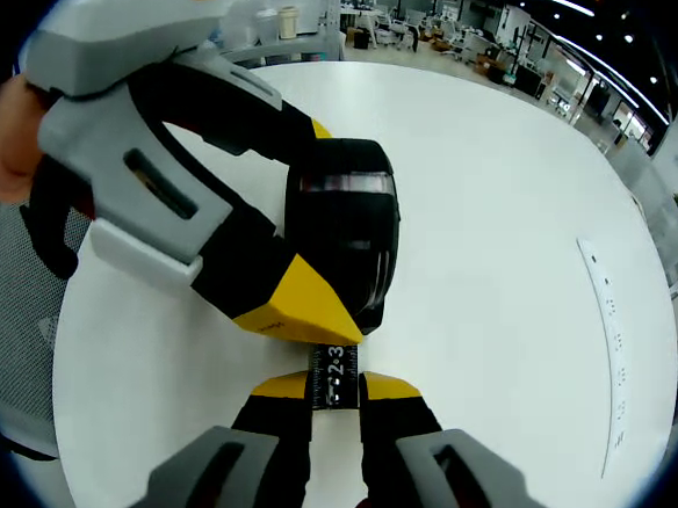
Distance between the tape measure at 343,227 and the surface at 504,81 please
1: 4.845 m
2: 1.051 m
3: 2.256 m
1
Distance between the surface at 489,149 and the short blade at 336,362 please
1: 0.577 m
2: 0.300 m
3: 2.132 m
4: 1.109 m
2
Distance between the surface at 489,132 and the surface at 516,137 please
1: 0.128 m
2: 0.091 m
3: 0.065 m
4: 0.179 m
3
Distance between the surface at 468,324 and the surface at 182,309 please
1: 0.399 m
2: 0.191 m
2
The tape measure at 343,227 closer than 0.034 m to the lens?
1: No
2: Yes
1
Is it more than 0.07 m from the camera to the short blade at 336,362?
1: No
2: Yes
2
